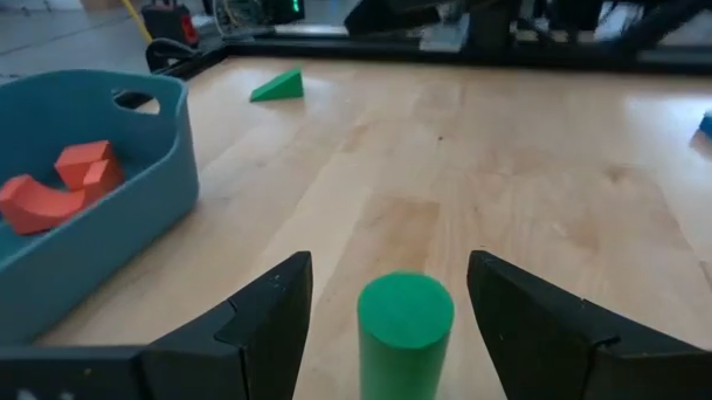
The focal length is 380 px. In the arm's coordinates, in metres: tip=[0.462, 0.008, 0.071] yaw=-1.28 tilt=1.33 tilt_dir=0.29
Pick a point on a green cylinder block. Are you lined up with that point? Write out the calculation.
Green cylinder block: pixel (405, 335)
Where the gripper would land, going straight down: (386, 307)
Gap right in the image ≈ 0.005 m
Gap up in the image ≈ -0.009 m
Image right, in the arm's axes = (cos(yaw), sin(yaw)) = (cos(-1.28), sin(-1.28)) = (0.287, -0.958)
Image up, in the arm's axes = (-sin(yaw), cos(yaw)) = (0.958, 0.287)
Move = gap right × image right + gap up × image up = 0.005 × (0.287, -0.958) + (-0.009) × (0.958, 0.287) = (-0.007, -0.007) m
New position = tip + move = (0.462, 0.008) + (-0.007, -0.007) = (0.455, 0.001) m
Length of the move = √((-0.007)² + (-0.007)²) = 0.010 m
Lined up (within 0.02 m)? 0.010 < 0.02, so yes
